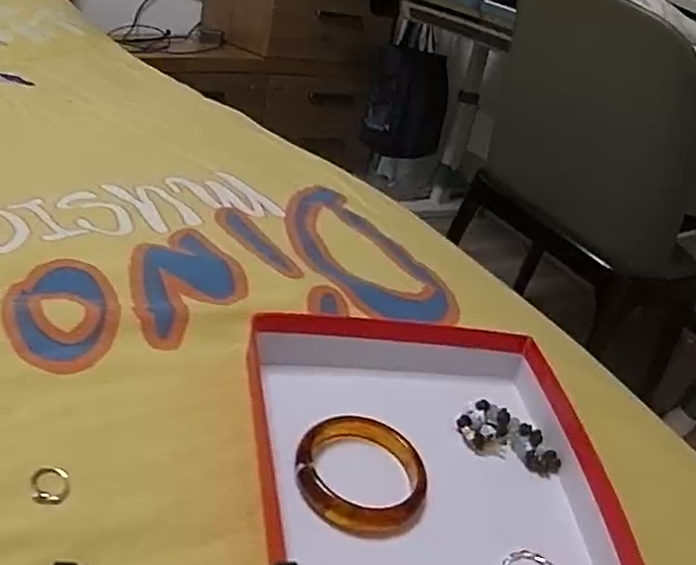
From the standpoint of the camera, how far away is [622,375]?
1483 mm

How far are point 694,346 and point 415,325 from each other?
4.012 ft

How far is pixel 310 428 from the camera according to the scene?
14.01 inches

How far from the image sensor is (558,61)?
998 millimetres

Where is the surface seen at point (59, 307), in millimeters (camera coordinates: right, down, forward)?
(-190, 13, 381)

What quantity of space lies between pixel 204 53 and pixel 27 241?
1354 mm

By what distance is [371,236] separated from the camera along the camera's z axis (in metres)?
0.588

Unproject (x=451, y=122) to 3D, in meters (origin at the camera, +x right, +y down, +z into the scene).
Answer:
(0.357, -0.528, 1.980)

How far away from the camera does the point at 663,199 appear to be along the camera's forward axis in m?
0.941

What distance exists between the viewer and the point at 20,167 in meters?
0.575

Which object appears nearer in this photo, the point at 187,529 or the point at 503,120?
the point at 187,529

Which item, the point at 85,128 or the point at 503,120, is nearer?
the point at 85,128

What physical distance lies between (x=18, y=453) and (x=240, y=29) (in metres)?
1.740

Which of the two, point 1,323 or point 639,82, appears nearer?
point 1,323

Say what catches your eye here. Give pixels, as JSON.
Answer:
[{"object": "amber bangle", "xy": [362, 490]}, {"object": "small gold ring", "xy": [49, 485]}, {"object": "dark bead bracelet", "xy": [508, 435]}]

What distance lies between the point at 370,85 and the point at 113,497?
67.54 inches

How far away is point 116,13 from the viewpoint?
5.673 feet

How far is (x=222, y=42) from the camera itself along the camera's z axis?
1.825 metres
